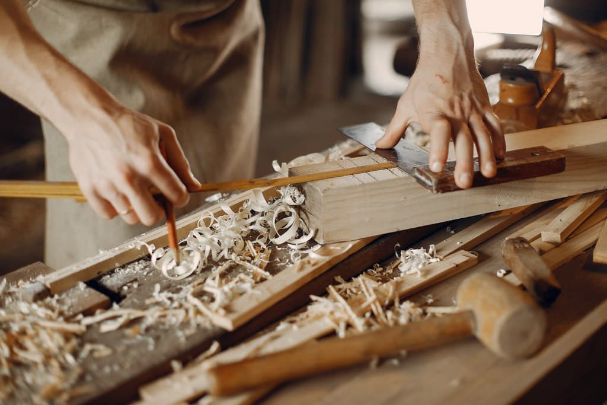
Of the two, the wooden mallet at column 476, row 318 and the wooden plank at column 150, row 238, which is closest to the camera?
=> The wooden mallet
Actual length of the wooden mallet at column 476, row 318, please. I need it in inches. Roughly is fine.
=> 13 in
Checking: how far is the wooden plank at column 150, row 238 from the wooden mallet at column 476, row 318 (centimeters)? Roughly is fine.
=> 41 cm
